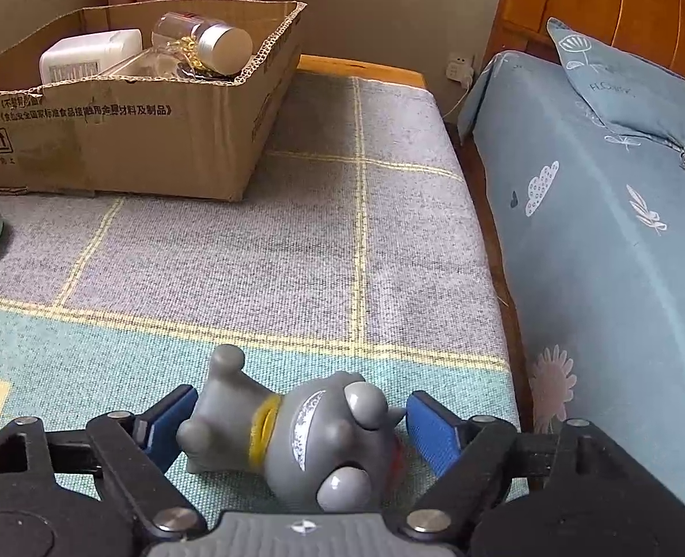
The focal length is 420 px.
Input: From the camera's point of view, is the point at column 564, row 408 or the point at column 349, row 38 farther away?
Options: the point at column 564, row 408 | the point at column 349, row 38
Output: the point at column 349, row 38
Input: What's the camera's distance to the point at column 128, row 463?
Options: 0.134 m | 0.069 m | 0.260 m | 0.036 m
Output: 0.069 m
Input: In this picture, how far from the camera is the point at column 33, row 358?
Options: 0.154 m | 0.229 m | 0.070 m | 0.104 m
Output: 0.154 m
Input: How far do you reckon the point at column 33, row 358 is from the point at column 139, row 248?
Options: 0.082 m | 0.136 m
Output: 0.082 m
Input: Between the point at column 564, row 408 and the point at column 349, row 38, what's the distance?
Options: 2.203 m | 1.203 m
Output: 1.203 m
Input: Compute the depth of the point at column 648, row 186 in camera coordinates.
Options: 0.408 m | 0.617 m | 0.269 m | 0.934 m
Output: 0.617 m
